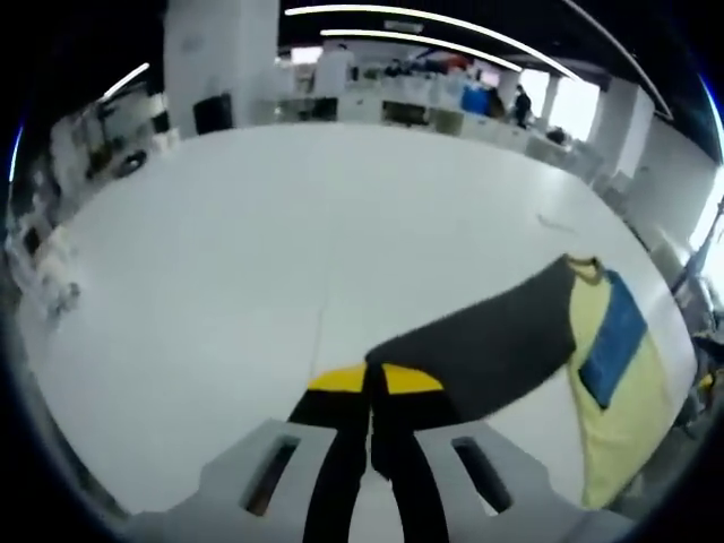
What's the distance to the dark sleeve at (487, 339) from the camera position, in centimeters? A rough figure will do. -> 23 centimeters
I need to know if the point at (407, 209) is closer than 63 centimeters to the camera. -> yep
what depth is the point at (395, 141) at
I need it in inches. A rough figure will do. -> 27 inches
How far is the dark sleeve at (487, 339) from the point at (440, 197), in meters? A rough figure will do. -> 0.31 meters
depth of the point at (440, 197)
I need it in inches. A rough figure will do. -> 18 inches
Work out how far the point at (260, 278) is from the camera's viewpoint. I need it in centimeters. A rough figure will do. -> 27 centimeters
